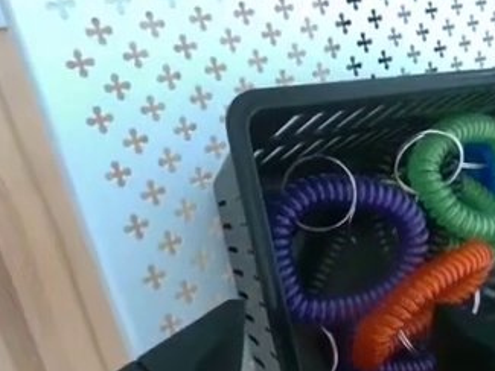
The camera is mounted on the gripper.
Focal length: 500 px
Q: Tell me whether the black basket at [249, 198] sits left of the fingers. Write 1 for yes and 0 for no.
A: 1
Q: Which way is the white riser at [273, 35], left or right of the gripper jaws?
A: left
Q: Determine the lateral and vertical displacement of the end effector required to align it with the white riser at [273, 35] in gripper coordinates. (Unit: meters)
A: 0.02m to the left and 0.06m up
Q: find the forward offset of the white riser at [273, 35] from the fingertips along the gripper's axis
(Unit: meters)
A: around 0.08m
